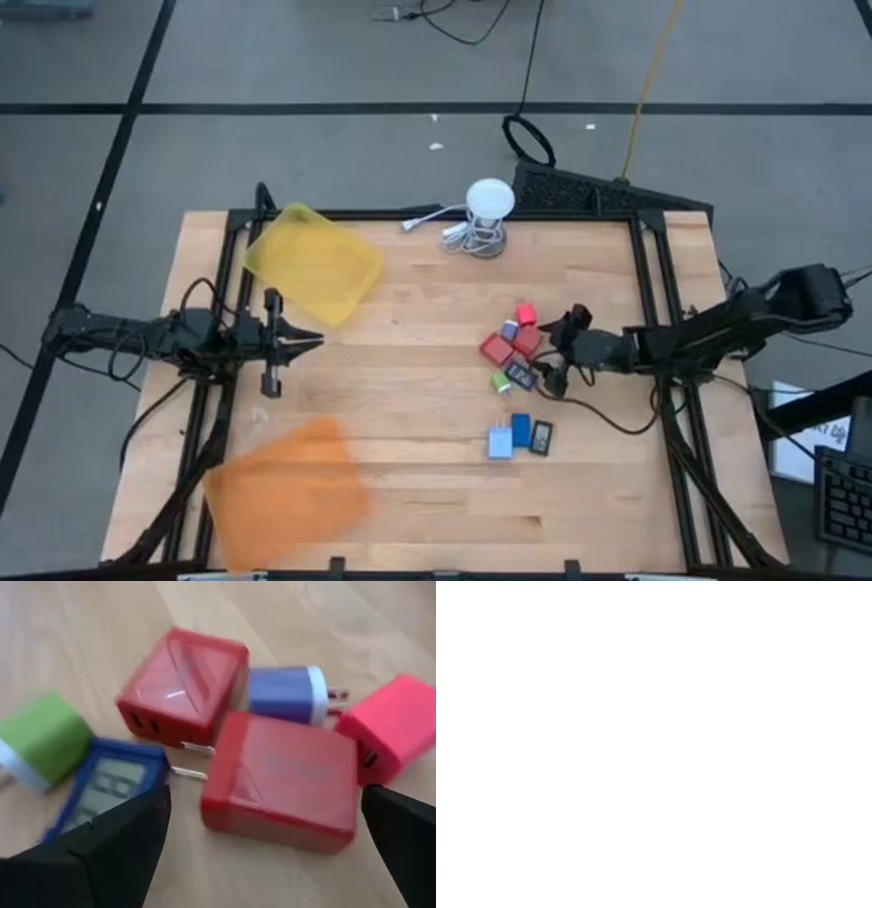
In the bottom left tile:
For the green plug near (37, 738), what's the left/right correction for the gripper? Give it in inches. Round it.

Probably 4 inches left.

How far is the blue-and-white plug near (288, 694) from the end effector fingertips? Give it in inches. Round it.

Approximately 2 inches.

